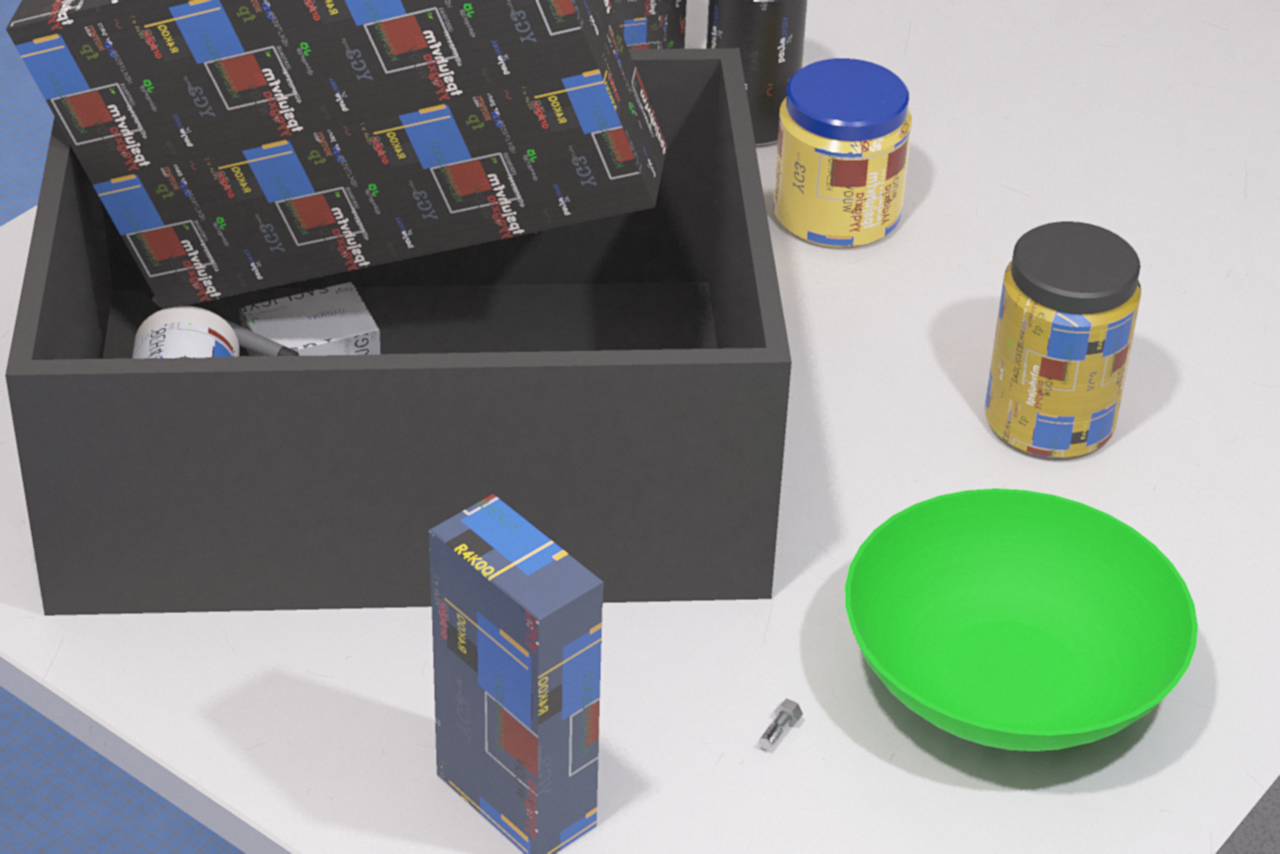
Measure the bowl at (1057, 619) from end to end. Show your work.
Actual size ≈ 18.3 cm
Endpoints: (848, 619), (1196, 619)
Size in the image = 1196 - 848 = 348 px
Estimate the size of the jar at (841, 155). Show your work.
Actual size ≈ 12.2 cm
Endpoints: (831, 246), (852, 58)
Size in the image = √((852 - 831)² + (246 - 58)²) = 189 px
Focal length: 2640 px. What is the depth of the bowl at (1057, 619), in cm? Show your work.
Distance from the camera = focal length · actual size / size in the image = 2640 · 18.3 / 348 = 138.8 cm
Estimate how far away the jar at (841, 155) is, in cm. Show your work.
Distance from the camera = focal length · actual size / size in the image = 2640 · 12.2 / 189 = 170.4 cm
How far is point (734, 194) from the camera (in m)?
1.517
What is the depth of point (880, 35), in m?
1.925
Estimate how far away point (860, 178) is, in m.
1.683
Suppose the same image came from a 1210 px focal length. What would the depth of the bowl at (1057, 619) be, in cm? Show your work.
Distance from the camera = focal length · actual size / size in the image = 1210 · 18.3 / 348 = 63.6 cm
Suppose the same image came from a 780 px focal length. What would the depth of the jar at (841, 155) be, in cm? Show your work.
Distance from the camera = focal length · actual size / size in the image = 780 · 12.2 / 189 = 50.3 cm
